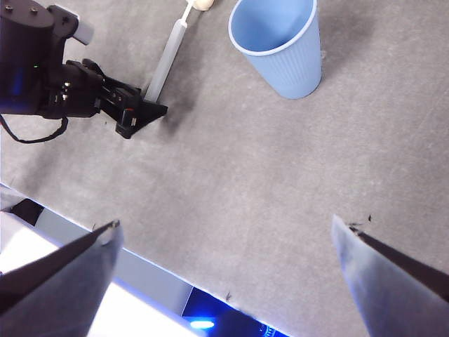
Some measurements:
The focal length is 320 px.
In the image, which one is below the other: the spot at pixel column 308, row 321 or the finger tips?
In the image, the spot at pixel column 308, row 321 is below the finger tips.

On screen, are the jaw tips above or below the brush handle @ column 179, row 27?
In the photo, the jaw tips are below the brush handle @ column 179, row 27.

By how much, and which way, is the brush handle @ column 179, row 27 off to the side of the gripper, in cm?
It comes to 7.1 cm to the left.

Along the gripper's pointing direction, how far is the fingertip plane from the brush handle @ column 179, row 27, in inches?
15.2 in from the fingertips.

